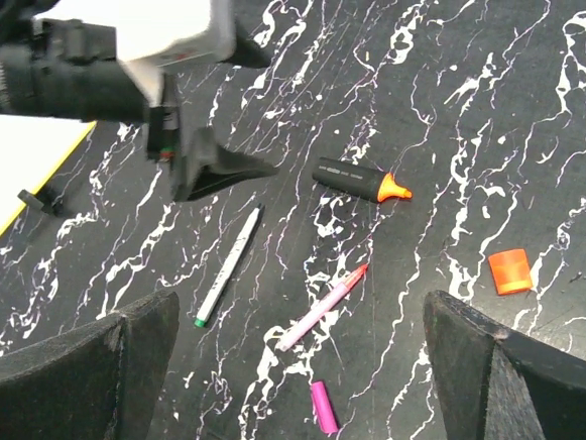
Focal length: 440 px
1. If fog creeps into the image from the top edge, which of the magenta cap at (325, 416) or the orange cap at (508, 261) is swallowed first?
the orange cap
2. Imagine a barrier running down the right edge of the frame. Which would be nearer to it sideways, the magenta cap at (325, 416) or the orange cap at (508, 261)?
the orange cap
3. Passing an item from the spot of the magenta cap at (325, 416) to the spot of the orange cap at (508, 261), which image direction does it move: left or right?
right
